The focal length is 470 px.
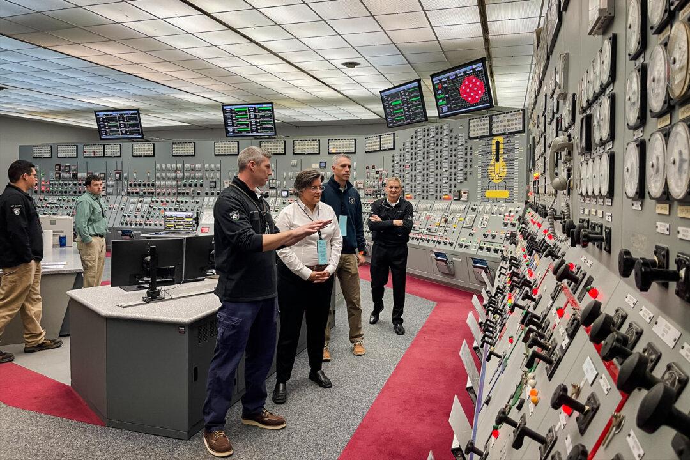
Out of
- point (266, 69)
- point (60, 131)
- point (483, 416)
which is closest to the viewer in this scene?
point (483, 416)

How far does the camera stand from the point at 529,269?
112 inches

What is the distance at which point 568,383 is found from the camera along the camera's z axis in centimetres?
124

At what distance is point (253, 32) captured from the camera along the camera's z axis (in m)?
6.20

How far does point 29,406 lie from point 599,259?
3378 mm

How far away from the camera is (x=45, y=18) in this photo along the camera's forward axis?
5.68 meters

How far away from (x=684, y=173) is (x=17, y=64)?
9391 millimetres

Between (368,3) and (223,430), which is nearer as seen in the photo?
(223,430)

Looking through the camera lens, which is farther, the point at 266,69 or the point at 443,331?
the point at 266,69

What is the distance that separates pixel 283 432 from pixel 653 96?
2422 millimetres

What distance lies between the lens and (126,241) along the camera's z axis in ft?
10.3

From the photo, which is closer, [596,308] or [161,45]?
[596,308]

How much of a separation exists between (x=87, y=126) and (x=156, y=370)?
14.4 metres

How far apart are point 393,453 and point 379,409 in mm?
524

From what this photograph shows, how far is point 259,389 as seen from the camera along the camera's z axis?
273cm

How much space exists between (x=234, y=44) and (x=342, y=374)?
510 centimetres

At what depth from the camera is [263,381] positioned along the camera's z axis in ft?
9.03

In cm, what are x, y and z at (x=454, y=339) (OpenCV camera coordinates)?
(102, 102, 439)

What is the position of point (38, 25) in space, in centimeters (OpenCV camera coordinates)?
(-384, -257, 591)

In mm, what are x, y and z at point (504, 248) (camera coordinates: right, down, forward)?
(1940, 222, 5746)

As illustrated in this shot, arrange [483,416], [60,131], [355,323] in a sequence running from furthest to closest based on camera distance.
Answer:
[60,131], [355,323], [483,416]

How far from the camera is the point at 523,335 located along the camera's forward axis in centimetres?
195

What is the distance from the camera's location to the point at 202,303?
2.97 metres
